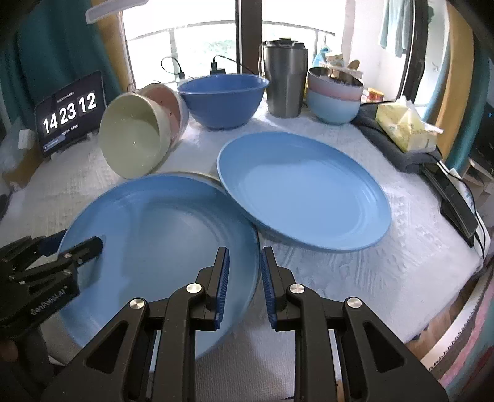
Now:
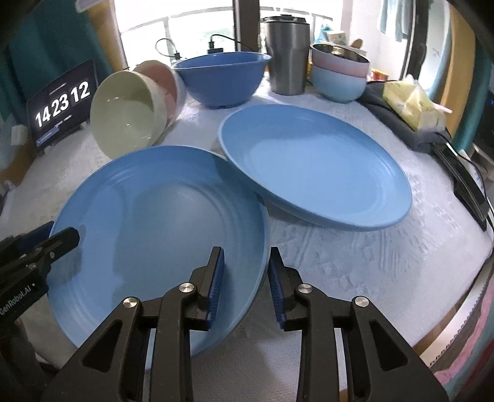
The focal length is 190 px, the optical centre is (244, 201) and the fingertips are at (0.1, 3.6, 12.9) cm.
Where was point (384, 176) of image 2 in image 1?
[368, 200]
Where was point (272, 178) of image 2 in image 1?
[262, 202]
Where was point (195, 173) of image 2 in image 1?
[194, 198]
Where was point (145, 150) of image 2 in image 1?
[153, 175]
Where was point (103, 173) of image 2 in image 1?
[116, 193]
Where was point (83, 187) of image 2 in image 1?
[97, 202]
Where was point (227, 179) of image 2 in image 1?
[222, 202]
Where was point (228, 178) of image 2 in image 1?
[224, 201]
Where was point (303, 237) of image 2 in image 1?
[286, 254]
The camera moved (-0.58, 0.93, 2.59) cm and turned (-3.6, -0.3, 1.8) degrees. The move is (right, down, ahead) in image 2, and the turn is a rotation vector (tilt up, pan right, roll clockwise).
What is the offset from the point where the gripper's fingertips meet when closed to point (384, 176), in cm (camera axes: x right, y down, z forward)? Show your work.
In image 1: (368, 200)
Lens distortion: too large to triangulate
Estimated depth ≈ 16.1 cm
Right of the camera ≈ 15.0 cm
Down from the camera ≈ -2.6 cm
From the fingertips = (right, down, depth) − fingertips = (15.0, -2.6, 16.1) − (0.1, 3.6, 12.9) = (14.9, -6.2, 3.2) cm
Between the fingers? no
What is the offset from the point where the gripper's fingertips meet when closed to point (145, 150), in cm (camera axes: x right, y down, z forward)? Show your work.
In image 1: (153, 175)
Lens distortion: too large to triangulate
Estimated depth ≈ 17.9 cm
Right of the camera ≈ -10.6 cm
Down from the camera ≈ -5.5 cm
From the fingertips = (right, down, depth) − fingertips = (-10.6, -5.5, 17.9) − (0.1, 3.6, 12.9) = (-10.7, -9.1, 5.0) cm
Between the fingers? no
